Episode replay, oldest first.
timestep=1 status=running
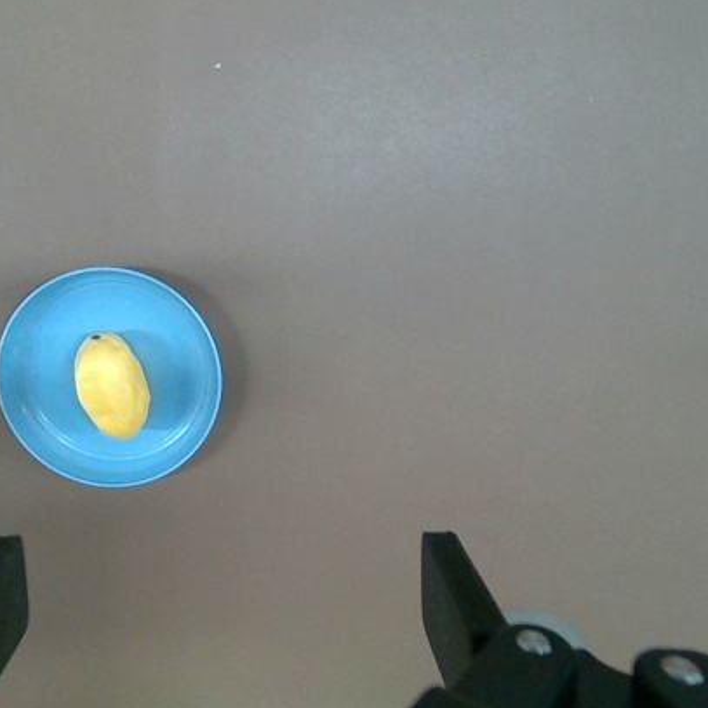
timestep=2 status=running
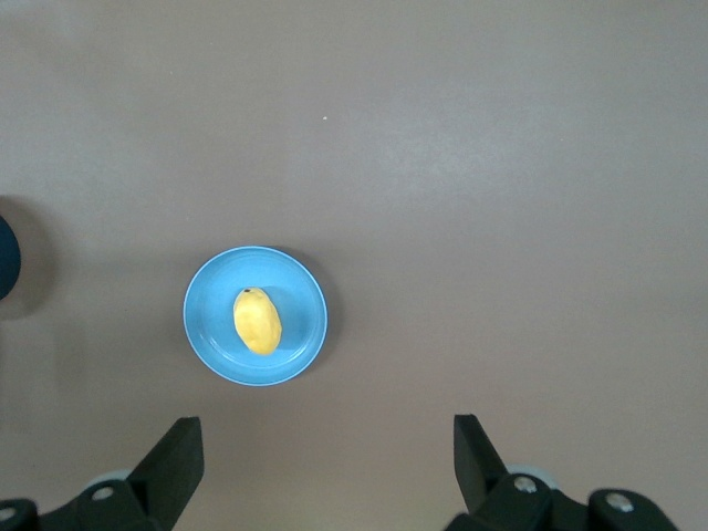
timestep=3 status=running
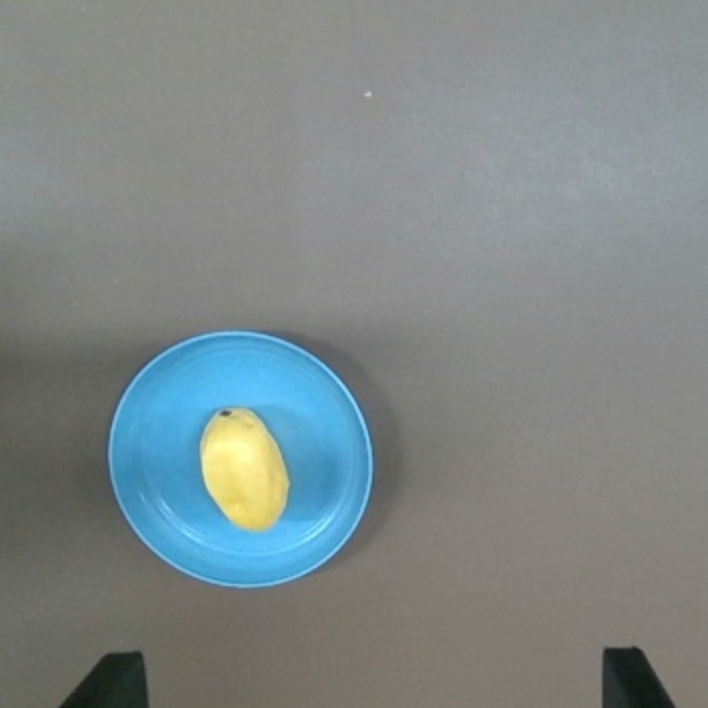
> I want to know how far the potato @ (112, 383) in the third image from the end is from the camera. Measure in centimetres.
53.5 centimeters
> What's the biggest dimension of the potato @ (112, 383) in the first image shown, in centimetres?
8.7 centimeters
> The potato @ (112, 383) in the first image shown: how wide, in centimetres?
5.8 centimeters
